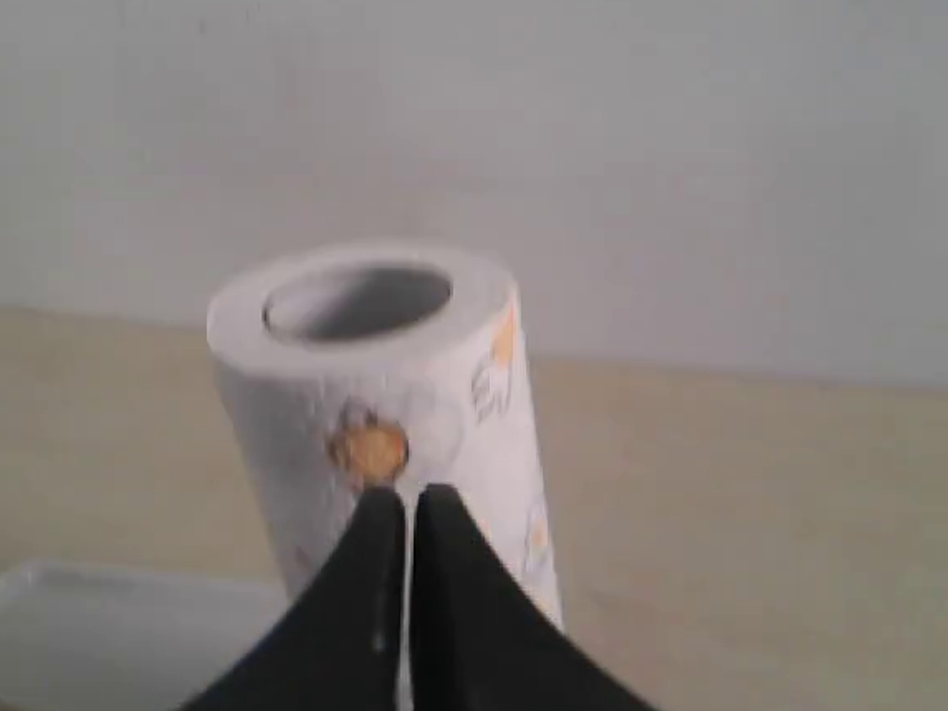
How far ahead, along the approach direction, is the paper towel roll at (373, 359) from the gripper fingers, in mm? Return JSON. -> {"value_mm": 64}
